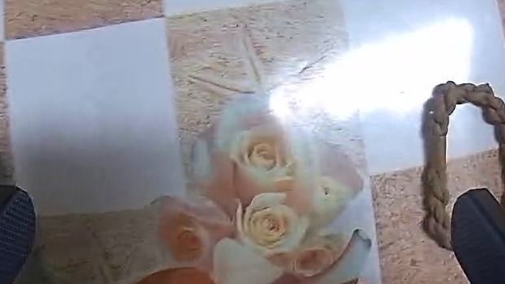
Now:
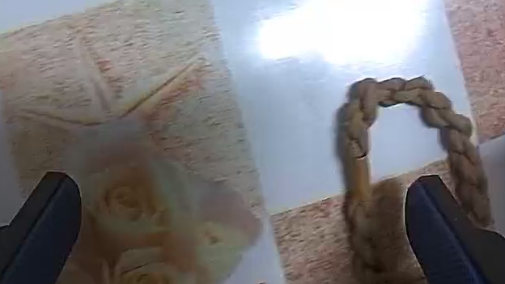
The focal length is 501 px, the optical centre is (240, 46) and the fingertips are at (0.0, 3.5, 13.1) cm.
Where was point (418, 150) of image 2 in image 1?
[479, 139]
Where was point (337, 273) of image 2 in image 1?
[413, 227]
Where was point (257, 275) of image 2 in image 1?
[355, 222]
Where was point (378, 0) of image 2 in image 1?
[459, 27]
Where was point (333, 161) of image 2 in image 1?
[419, 139]
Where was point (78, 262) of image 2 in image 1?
[216, 201]
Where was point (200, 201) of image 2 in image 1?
[320, 159]
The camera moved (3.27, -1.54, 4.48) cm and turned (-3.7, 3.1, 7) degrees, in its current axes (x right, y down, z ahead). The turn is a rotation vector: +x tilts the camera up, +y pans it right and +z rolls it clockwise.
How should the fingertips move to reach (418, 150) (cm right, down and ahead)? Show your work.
Same point in image 1: (479, 139)
Lens distortion: significant, but it mostly cancels in the depth
With the camera's turn undone = (479, 139) rotated by (3.7, -3.1, -7) degrees = (452, 77)
Disparity in y = 77 - 150 = -73 px
Pixels from centre = 77 - 46 = 31 px
Depth = (focal length * move down - pixels from centre * move ahead) / disparity = (501 * (-1.54) - 31 * 4.48) / (-73) = (-771.54 - 138.88) / (-73) = -910.42 / (-73) = 12.5 cm
Right of the camera ~ 4.7 cm
Down from the camera ~ 2.8 cm
From the fingertips = (right, down, depth) - fingertips = (4.7, 2.8, 12.5) - (0.0, 3.5, 13.1) = (4.7, -0.7, -0.6) cm
If I closed now, would that point be between the fingertips? maybe
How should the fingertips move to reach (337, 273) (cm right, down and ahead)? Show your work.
Same point in image 1: (413, 227)
Lens distortion: significant, but it mostly cancels in the depth
With the camera's turn undone = (413, 227) rotated by (3.7, -3.1, -7) degrees = (398, 169)
Disparity in y = 169 - 273 = -104 px
Pixels from centre = 169 - 46 = 123 px
Depth = (focal length * move down - pixels from centre * move ahead) / disparity = (501 * (-1.54) - 123 * 4.48) / (-104) = (-771.54 - 551.04) / (-104) = -1322.58 / (-104) = 12.7 cm
Right of the camera ~ 2.7 cm
Down from the camera ~ 6.3 cm
From the fingertips = (right, down, depth) - fingertips = (2.7, 6.3, 12.7) - (0.0, 3.5, 13.1) = (2.7, 2.8, -0.4) cm
If I closed now, would that point be between the fingertips? no
